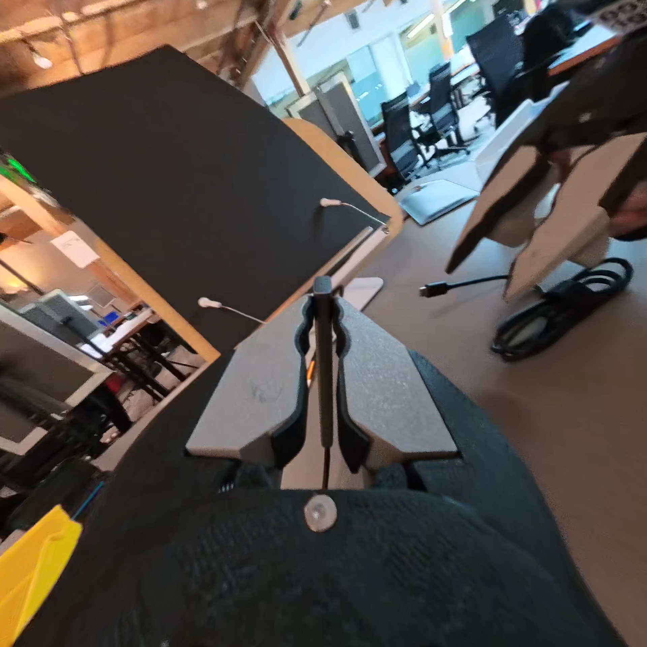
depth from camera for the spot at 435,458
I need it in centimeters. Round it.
6cm.

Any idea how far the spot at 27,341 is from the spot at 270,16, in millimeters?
6539mm.

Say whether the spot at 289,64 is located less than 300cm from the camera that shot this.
No.

